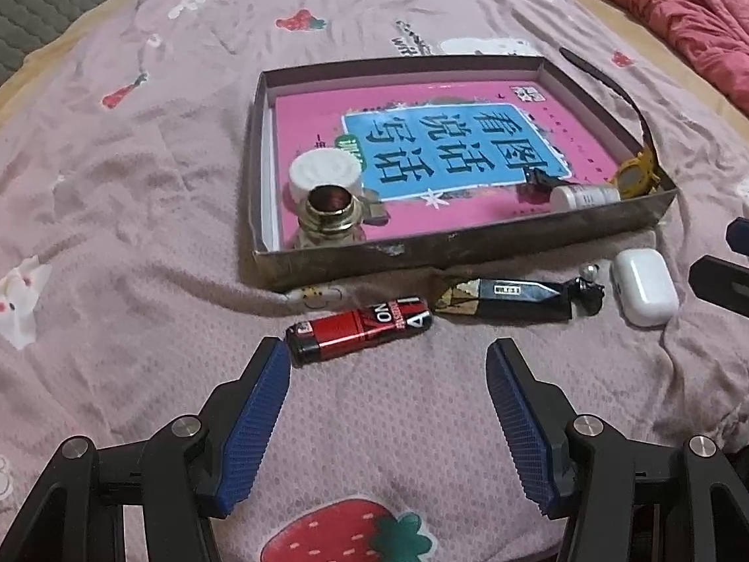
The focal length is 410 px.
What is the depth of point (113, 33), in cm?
46.7
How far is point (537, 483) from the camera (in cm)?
6.9
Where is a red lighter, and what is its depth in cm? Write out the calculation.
Location: (359, 333)
Opposite edges: (353, 309), (364, 348)
Size in the image = sqrt((364 - 353)^2 + (348 - 309)^2) = 41 px
Physical size ≈ 2.2 cm
Distance = focal length * physical size / size in the image = 410 * 2.2 / 41 = 22.0 cm
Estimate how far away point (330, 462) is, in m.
0.17
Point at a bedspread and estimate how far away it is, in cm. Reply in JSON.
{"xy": [133, 198], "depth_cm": 26.4}
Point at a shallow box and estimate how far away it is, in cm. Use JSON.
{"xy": [464, 249], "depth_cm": 23.5}
